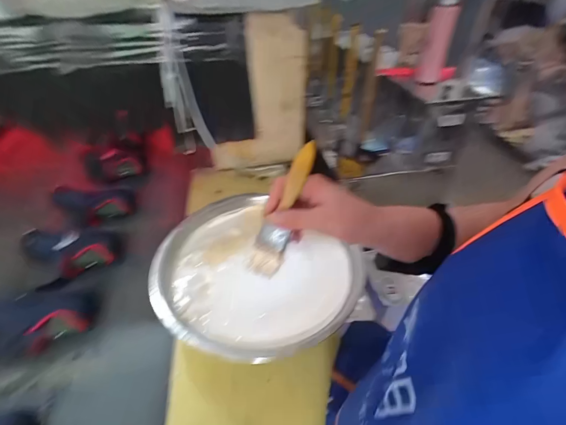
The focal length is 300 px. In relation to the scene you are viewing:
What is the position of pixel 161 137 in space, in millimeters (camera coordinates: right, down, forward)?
(-426, -261, 1053)

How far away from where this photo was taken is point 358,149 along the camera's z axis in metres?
0.976

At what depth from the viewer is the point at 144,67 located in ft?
2.366

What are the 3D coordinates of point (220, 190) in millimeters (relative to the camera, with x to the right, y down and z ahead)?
(-175, -63, 844)

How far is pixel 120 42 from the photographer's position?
702 mm

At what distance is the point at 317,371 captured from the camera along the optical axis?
42.8 cm

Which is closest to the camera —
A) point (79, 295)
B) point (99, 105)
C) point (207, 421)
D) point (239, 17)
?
point (207, 421)

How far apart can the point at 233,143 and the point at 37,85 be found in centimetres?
69.8

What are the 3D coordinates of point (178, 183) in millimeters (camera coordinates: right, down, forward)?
(-419, -116, 1205)

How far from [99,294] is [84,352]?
0.106 meters

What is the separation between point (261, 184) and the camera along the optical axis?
2.762 ft

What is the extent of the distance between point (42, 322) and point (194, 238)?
28.1 cm

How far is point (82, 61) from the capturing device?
69.9 cm

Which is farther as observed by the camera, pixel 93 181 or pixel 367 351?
pixel 93 181

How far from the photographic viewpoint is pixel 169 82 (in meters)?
0.724

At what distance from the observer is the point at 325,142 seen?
1.143 m

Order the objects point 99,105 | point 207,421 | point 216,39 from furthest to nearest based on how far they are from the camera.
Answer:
1. point 99,105
2. point 216,39
3. point 207,421

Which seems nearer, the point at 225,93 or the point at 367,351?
the point at 367,351

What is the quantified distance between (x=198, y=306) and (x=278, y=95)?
2.511 ft

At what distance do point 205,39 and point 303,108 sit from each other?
29.2cm

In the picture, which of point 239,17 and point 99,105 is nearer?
point 239,17

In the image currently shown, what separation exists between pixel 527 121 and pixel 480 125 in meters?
0.481
